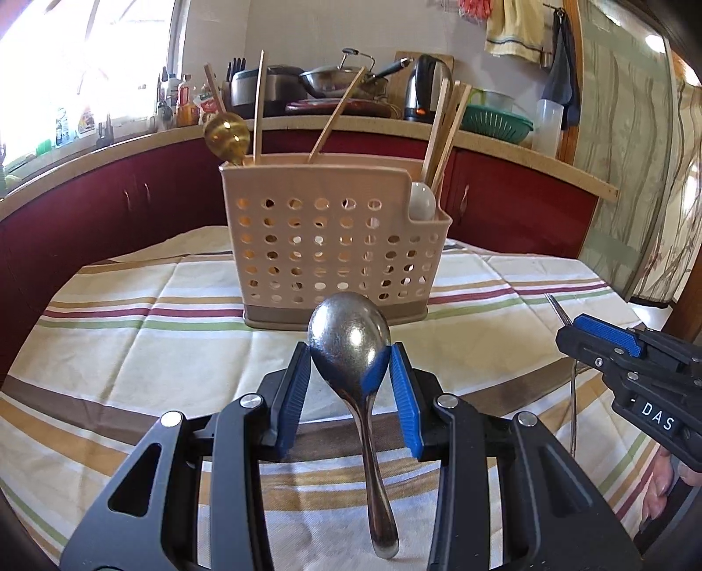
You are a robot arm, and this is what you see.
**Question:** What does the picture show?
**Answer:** A gripper holds a metal spoon over a table with a striped cloth and a utensil holder, in a kitchen with dark red cabinets.

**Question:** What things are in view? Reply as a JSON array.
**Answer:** ["metal spoon", "fork", "beige utensil holder", "gold ladle", "striped tablecloth", "black grippers with blue pads", "green basket", "pan", "kettle", "bottles", "towels", "red cabinets", "window", "curtain"]

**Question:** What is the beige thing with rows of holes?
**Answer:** A utensil holder

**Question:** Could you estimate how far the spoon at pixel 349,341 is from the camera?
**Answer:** 4.6 inches

